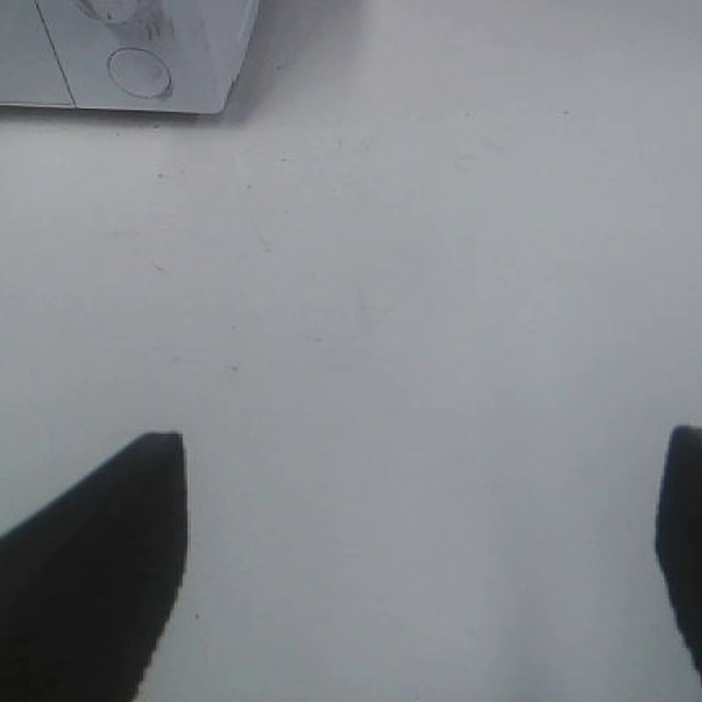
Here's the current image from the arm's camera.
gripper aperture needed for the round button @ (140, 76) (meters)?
0.035 meters.
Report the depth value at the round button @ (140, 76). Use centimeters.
49.5 centimeters.
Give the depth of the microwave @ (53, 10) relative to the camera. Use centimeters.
46.2 centimeters.
